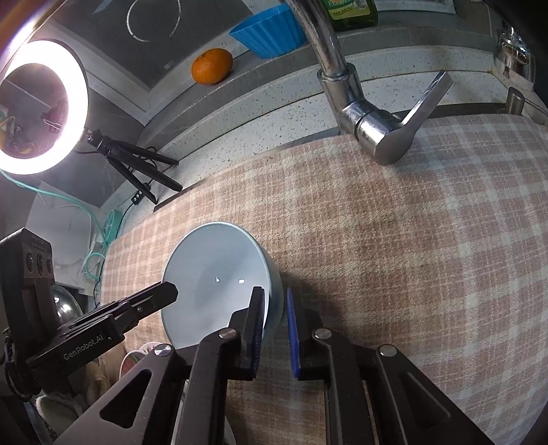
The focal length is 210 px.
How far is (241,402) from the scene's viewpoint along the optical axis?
0.159 m

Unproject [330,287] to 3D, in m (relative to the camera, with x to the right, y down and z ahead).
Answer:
(0.043, 0.039, 0.158)

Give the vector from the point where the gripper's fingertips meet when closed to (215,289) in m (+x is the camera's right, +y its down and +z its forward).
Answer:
(-0.052, 0.007, 0.042)

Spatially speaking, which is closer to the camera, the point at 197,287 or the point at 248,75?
the point at 197,287

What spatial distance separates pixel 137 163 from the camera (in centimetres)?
29.5

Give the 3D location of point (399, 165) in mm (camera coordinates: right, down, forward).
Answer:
(110, -64, 157)

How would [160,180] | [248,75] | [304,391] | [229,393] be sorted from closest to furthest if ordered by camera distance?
[304,391] < [229,393] < [248,75] < [160,180]

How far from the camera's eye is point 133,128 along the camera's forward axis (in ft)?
1.267

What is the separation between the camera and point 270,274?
120 mm

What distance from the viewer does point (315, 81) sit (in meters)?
0.256

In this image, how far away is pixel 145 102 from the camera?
1.192ft

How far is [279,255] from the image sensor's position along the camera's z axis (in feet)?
0.613

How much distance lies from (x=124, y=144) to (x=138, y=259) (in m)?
0.209

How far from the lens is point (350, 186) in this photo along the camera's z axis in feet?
0.572

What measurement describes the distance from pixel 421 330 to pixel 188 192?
31.7cm

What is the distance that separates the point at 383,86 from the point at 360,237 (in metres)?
0.253

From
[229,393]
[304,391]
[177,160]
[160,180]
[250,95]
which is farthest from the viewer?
[177,160]

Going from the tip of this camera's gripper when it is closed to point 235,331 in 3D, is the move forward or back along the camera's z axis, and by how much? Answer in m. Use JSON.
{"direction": "back", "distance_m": 0.051}

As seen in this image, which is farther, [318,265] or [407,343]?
[318,265]

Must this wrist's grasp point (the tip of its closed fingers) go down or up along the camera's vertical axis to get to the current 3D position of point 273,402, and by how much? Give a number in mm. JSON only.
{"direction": "down", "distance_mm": 110}

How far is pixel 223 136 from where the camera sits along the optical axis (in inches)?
13.93

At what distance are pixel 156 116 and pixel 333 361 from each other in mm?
568

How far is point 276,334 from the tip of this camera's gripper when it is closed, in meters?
0.058

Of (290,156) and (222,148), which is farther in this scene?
(222,148)

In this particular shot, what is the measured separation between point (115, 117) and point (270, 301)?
546 millimetres

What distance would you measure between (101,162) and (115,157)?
201 millimetres

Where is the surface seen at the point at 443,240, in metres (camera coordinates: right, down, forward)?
(0.129, 0.002, 0.124)
